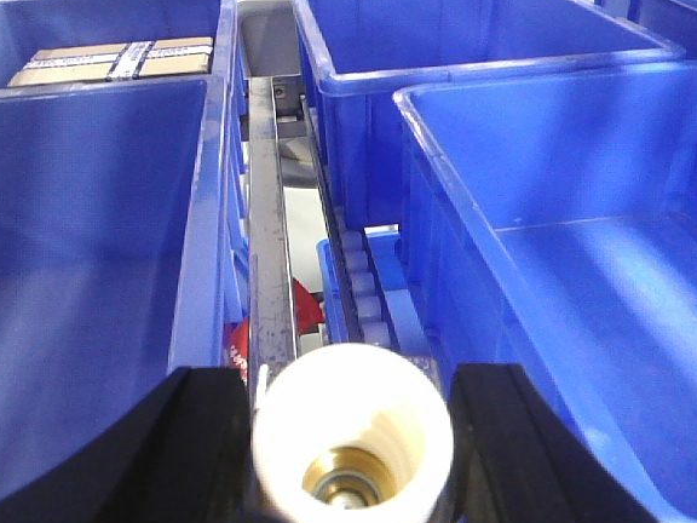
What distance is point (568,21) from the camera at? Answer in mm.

Approx. 737mm

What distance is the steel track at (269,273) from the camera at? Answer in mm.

Approx. 529mm

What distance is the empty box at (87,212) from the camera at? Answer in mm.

Approx. 556mm

